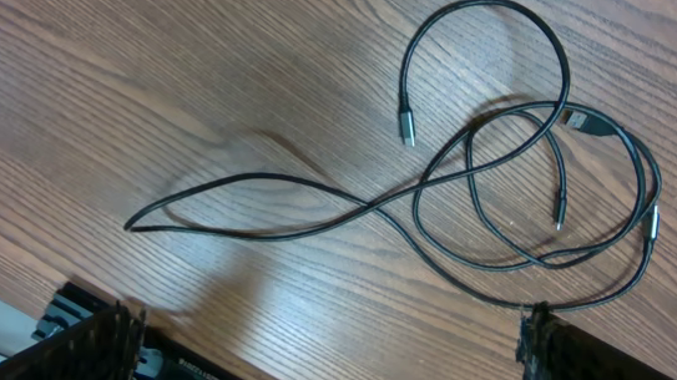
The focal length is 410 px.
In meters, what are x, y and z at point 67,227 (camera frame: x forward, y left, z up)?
(0.368, 0.249, -0.034)

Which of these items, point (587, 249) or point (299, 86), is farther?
point (587, 249)

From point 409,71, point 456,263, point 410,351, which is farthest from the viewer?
point 410,351

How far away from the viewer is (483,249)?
0.364 m

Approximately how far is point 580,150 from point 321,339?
289 millimetres

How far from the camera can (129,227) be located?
0.366 m

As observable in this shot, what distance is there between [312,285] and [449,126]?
0.189 metres

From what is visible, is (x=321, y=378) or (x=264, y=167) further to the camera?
(x=321, y=378)

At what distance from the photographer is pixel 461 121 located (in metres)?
0.331

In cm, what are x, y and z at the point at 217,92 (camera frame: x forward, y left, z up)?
(32.9, 9.9, 8.0)

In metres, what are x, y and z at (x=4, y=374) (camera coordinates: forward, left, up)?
(0.061, 0.051, -0.028)

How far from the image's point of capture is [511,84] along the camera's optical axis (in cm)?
32.2

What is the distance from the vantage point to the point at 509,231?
0.358 m

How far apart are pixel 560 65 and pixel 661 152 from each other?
0.119 metres

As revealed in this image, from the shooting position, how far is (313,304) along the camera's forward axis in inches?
15.17

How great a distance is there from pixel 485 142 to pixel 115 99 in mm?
310

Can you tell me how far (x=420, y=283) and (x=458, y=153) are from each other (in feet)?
0.408

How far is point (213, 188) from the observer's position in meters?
0.354

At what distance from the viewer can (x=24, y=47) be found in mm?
323

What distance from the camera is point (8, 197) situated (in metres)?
0.361

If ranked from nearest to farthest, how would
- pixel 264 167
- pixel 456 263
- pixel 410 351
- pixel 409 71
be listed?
1. pixel 409 71
2. pixel 264 167
3. pixel 456 263
4. pixel 410 351

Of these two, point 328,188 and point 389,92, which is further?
point 328,188

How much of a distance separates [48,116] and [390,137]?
29.1 centimetres
